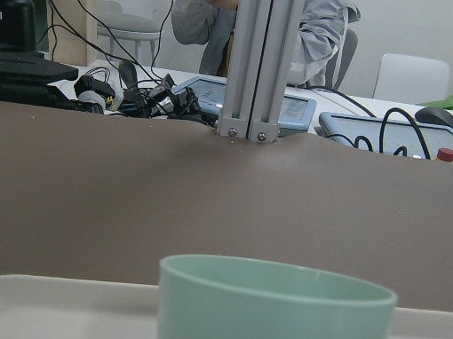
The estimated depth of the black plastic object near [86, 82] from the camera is twenty-four inches.
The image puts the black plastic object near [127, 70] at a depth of thirty-two inches.
